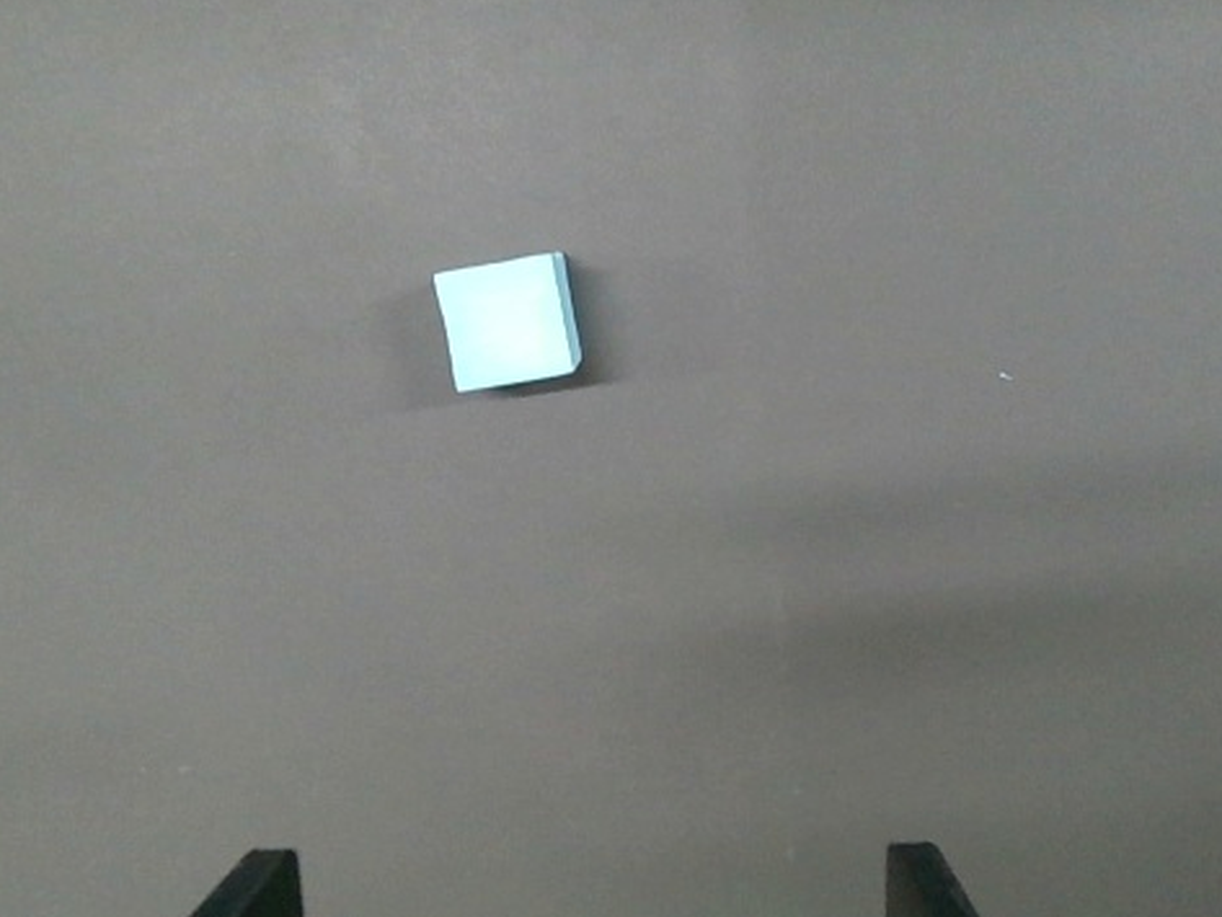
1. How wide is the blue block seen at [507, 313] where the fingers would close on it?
63 mm
